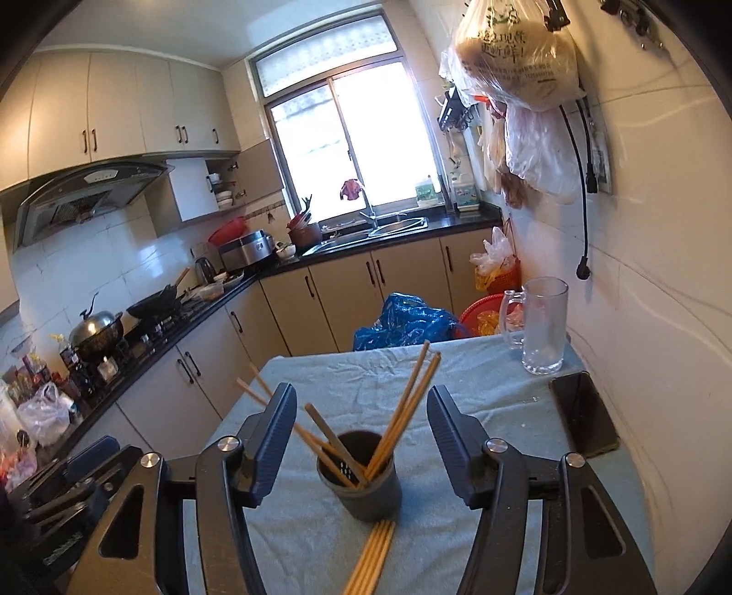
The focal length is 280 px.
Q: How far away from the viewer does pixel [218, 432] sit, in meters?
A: 0.487 m.
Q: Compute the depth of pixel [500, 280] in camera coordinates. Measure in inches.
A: 43.3 in.
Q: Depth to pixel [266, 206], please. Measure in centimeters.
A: 196.9 cm.
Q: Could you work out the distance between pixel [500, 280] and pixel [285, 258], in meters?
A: 1.277 m.
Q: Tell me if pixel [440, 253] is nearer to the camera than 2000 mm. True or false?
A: True.
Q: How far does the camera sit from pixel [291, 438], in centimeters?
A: 44.3 cm.
